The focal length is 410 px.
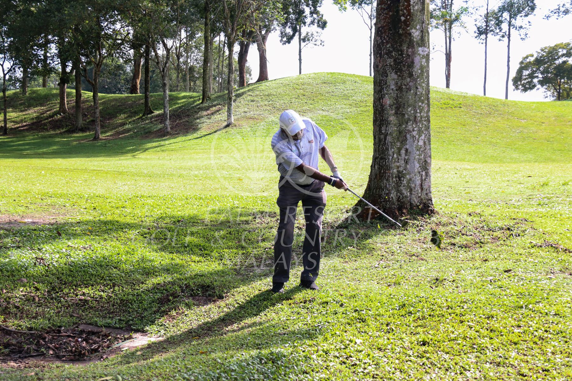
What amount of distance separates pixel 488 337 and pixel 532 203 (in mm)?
6662

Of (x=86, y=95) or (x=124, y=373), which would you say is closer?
(x=124, y=373)

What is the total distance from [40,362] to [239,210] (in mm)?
6069

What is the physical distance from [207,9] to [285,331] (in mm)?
35168

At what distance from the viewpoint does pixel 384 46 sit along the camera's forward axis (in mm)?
8273

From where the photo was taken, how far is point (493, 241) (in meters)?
7.27

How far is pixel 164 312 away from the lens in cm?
540

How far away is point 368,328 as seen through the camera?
14.5ft

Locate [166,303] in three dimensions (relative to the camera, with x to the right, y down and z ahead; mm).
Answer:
(-1628, 1537, 5633)

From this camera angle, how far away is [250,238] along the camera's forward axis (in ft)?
26.7

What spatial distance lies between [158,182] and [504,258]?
10.6m

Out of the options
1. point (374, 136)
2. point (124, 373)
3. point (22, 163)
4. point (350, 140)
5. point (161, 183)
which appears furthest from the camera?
point (350, 140)

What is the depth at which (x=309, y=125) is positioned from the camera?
18.5 ft

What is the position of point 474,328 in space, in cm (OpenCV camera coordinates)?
(195, 143, 426)

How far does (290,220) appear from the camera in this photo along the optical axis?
5.51 metres

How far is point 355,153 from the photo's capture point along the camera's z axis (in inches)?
872

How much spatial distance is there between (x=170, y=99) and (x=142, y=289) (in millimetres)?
40318

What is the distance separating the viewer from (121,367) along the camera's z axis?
3822mm

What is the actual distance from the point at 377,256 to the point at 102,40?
32.0 meters

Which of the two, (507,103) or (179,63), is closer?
(507,103)

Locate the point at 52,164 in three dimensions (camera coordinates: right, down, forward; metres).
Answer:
(-10.37, -1.16, 18.34)

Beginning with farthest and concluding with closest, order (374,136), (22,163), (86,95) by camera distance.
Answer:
(86,95) → (22,163) → (374,136)
